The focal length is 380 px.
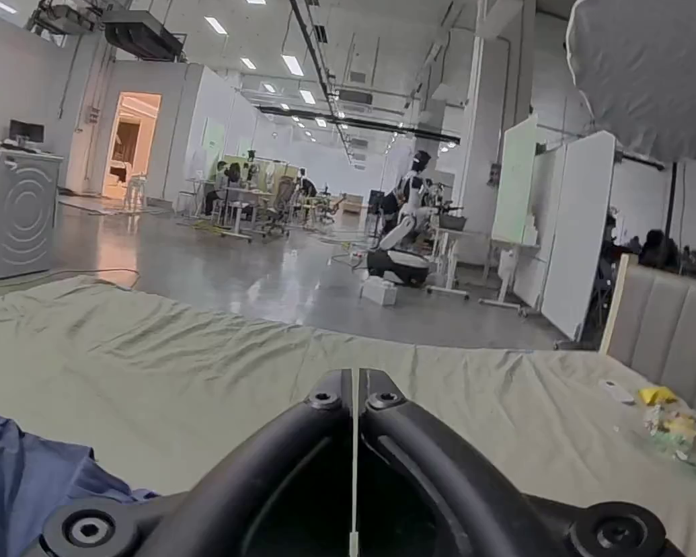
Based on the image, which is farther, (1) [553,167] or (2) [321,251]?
(2) [321,251]

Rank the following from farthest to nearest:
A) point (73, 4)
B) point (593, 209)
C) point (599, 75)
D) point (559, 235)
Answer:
point (73, 4) > point (559, 235) > point (593, 209) > point (599, 75)

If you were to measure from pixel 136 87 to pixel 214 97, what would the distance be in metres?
1.659

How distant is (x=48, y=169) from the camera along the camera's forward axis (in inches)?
80.33

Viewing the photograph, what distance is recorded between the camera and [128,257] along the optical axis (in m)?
3.467

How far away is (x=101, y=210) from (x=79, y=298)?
214.17 inches

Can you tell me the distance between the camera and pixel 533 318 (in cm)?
366.1

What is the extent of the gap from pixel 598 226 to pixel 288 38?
22.893 feet

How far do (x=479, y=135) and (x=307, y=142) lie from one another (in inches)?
139.33

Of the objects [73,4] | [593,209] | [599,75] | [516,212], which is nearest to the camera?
[599,75]

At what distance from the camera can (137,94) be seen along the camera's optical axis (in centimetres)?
628.8

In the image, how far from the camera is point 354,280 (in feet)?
14.213

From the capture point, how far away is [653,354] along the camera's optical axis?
0.978 metres

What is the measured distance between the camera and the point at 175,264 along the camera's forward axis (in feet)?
11.968

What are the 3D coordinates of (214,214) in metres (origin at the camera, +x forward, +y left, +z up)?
(6.302, 2.320, 1.054)

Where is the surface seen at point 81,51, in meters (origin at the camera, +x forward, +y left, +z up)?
(5.424, 5.379, 4.190)

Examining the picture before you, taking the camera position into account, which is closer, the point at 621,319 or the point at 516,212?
the point at 621,319

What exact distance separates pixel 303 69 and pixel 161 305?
7725mm

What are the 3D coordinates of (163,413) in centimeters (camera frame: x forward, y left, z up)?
(62.6, 32.9, -25.6)

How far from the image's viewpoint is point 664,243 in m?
1.359

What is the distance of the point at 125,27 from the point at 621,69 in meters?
7.343

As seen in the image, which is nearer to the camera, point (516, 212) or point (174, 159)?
point (516, 212)

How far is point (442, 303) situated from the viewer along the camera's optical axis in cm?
383.8
